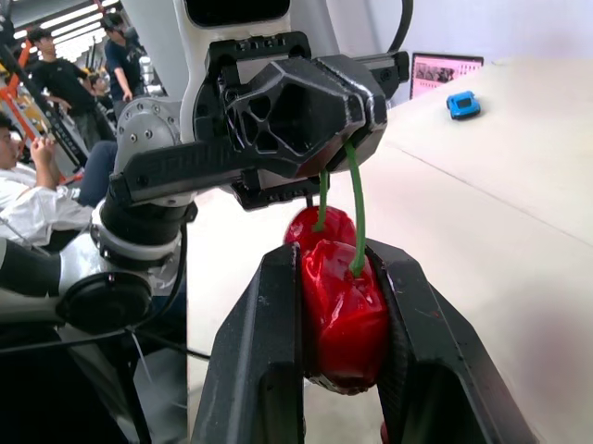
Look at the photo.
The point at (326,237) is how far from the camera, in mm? Depth: 85 mm.
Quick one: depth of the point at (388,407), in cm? Somewhere near 6.8 cm.
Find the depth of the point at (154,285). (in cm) I'd estimate 29.7 cm.
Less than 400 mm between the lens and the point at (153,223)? Yes
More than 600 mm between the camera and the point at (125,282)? No
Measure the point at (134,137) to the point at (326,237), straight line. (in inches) Around 7.2 in, point to point.
